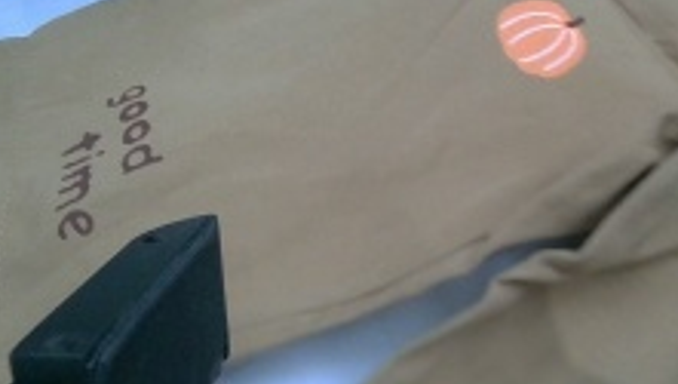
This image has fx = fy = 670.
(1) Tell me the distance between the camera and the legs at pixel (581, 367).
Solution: Approximately 133 mm.
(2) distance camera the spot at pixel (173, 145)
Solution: Approximately 201 mm.
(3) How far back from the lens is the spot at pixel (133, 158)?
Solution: Approximately 201 mm.
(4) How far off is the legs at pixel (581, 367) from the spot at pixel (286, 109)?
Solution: Approximately 112 mm.
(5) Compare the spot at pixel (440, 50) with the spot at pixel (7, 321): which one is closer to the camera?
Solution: The spot at pixel (7, 321).
